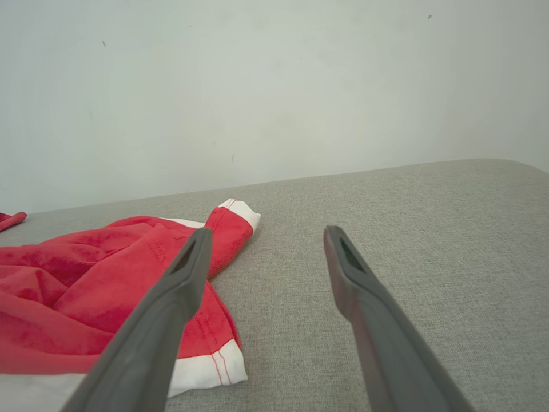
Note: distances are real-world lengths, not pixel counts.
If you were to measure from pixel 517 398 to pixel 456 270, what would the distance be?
100 mm

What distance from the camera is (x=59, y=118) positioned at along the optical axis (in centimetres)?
58.8

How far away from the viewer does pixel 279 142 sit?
1.897 feet

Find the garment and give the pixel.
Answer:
(55,304)

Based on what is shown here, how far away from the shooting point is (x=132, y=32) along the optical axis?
514 mm

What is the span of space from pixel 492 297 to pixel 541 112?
1.740 feet

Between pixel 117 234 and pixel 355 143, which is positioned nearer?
pixel 117 234

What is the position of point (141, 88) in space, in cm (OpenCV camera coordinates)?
(-25.5, -22.4, 55.3)

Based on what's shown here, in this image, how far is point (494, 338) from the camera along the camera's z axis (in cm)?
16.8

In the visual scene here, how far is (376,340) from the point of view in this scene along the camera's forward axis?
65 millimetres

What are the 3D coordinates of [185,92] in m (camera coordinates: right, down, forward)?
(-0.169, -0.216, 0.551)

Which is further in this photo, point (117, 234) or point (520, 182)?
point (520, 182)

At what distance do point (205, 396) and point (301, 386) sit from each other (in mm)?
60

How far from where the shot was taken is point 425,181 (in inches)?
14.52

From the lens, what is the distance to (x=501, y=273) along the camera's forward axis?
0.692 feet

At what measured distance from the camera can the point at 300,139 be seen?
1.881 feet

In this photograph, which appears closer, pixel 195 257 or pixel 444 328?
pixel 195 257

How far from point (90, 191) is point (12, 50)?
0.987 ft
